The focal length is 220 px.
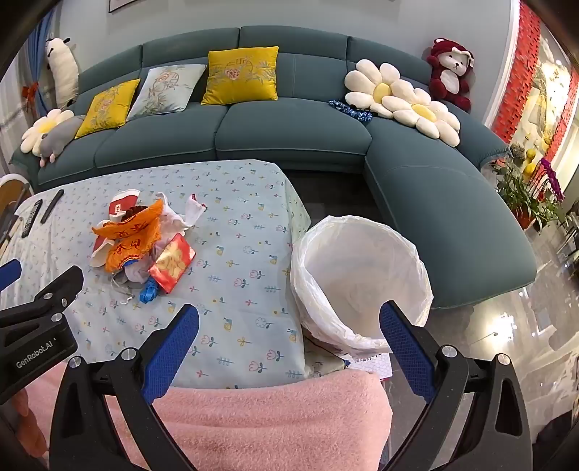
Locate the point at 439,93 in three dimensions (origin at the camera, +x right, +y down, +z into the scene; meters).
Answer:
(1.096, -1.110, 1.103)

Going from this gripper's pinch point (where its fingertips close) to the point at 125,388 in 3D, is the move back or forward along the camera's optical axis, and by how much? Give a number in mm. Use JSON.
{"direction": "back", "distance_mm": 84}

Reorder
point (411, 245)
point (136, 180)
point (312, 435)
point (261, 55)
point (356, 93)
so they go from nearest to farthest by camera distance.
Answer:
1. point (312, 435)
2. point (411, 245)
3. point (136, 180)
4. point (261, 55)
5. point (356, 93)

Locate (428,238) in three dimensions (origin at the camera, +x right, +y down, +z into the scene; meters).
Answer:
(0.392, -0.015, 0.556)

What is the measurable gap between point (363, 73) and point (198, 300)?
1.49 m

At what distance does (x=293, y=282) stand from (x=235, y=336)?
117 millimetres

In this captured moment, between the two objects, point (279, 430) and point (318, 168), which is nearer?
point (279, 430)

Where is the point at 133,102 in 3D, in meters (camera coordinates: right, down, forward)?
(-1.023, -0.916, 0.966)

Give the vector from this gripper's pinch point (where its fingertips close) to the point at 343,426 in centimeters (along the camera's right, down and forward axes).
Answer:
(5.5, 16.0, 4.8)

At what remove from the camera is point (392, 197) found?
2.358ft

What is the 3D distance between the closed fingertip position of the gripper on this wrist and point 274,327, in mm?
202

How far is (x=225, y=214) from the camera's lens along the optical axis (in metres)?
0.45

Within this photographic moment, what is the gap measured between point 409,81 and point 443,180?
1.07 meters

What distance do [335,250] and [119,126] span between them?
54.92 inches

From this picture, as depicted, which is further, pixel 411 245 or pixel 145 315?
pixel 411 245

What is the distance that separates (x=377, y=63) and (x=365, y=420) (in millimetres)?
1743

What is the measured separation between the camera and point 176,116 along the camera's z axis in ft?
2.95

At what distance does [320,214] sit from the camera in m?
1.10

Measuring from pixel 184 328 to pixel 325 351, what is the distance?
0.31 meters

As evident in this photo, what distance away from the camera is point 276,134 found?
0.87 metres

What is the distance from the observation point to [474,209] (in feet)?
1.97

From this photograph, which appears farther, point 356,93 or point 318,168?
point 356,93

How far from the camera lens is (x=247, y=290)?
347 millimetres

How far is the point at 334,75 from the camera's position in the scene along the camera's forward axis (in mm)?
1112

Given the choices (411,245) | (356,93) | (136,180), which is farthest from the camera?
(356,93)

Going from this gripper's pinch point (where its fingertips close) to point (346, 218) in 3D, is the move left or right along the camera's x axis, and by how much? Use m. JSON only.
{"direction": "right", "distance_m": 0.105}

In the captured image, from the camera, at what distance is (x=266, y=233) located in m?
0.42
